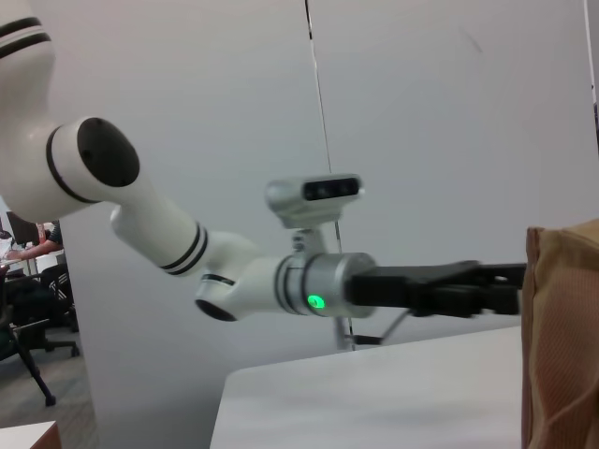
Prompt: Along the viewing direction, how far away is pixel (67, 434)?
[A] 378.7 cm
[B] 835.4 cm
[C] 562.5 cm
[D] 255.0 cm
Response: [D] 255.0 cm

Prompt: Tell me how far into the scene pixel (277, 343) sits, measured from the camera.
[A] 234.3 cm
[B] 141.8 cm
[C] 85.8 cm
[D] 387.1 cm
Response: [C] 85.8 cm

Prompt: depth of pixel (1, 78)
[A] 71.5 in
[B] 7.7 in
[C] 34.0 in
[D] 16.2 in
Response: [D] 16.2 in

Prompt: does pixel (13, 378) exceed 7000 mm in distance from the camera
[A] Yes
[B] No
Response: [B] No

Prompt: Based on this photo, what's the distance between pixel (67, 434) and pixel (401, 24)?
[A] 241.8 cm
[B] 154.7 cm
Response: [A] 241.8 cm

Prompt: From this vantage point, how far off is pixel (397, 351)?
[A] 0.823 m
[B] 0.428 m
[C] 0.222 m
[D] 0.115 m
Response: [A] 0.823 m

